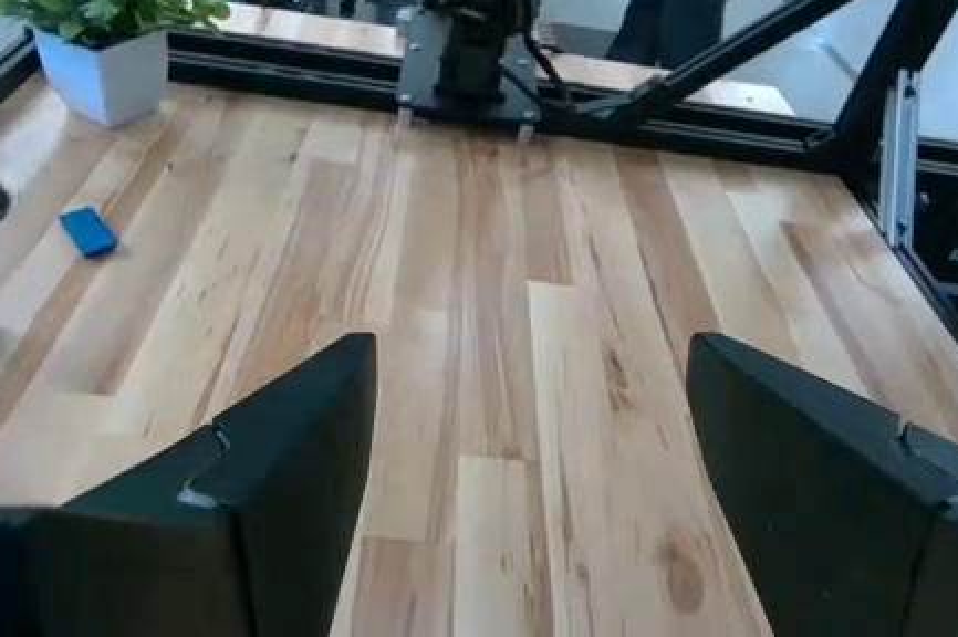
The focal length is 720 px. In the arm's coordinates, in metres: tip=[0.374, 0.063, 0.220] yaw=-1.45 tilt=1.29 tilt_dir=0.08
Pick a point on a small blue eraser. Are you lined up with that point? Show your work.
Small blue eraser: pixel (82, 220)
Going straight down, the gripper lands: below the picture
Gap right in the picture ≈ -0.236 m
Gap up in the picture ≈ 0.297 m
Picture right, in the arm's axes = (cos(yaw), sin(yaw)) = (cos(-1.45), sin(-1.45)) = (0.121, -0.993)
Picture up, in the arm's axes = (-sin(yaw), cos(yaw)) = (0.993, 0.121)
Move = gap right · picture right + gap up · picture up = -0.236 · (0.121, -0.993) + 0.297 · (0.993, 0.121) = (0.266, 0.270) m
New position = tip + move = (0.374, 0.063) + (0.266, 0.270) = (0.640, 0.333) m
Distance to move = √(0.266² + 0.270²) = 0.379 m
Lined up (within 0.02 m)? 0.379 ≥ 0.02, so no
